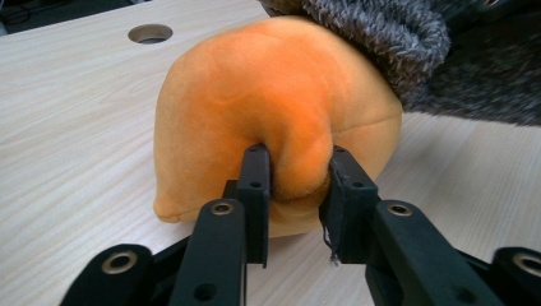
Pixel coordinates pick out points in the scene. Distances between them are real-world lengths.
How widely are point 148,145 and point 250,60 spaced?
0.477 feet

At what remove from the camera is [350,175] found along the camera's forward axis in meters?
0.082

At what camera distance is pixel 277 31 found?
0.324 feet

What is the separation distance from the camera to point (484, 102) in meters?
0.133

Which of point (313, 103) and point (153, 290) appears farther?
point (313, 103)

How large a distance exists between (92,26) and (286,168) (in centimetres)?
35.2

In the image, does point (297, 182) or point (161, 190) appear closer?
point (297, 182)

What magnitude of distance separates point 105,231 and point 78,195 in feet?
0.113

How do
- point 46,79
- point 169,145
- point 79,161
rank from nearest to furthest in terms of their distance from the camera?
1. point 169,145
2. point 79,161
3. point 46,79

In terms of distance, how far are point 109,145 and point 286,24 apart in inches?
6.69

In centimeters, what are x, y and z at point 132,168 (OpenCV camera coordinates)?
(-9.7, 1.1, 19.4)

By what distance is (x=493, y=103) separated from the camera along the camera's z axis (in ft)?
0.433

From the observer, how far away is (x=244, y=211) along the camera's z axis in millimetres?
70

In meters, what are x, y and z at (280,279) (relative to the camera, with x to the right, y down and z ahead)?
(0.005, 0.071, 0.155)

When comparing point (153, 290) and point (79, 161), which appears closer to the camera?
point (153, 290)

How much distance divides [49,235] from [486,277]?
0.203m

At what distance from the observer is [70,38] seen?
300 mm

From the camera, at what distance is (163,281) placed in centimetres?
6.4

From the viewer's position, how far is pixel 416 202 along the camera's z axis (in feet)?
0.646

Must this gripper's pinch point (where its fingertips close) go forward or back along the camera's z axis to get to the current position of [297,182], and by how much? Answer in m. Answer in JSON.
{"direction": "back", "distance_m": 0.026}

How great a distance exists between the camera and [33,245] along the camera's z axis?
0.508 feet

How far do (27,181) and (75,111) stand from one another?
70mm

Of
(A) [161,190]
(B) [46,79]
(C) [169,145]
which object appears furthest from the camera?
(B) [46,79]

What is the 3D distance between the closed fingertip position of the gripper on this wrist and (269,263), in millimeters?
74

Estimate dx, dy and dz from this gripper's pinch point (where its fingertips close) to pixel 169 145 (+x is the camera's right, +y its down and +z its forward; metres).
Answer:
(-0.053, -0.011, 0.005)

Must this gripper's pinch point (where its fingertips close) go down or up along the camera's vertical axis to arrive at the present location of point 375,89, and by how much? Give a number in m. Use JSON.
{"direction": "up", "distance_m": 0.031}

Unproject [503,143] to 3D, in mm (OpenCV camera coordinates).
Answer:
(209, -9, 247)
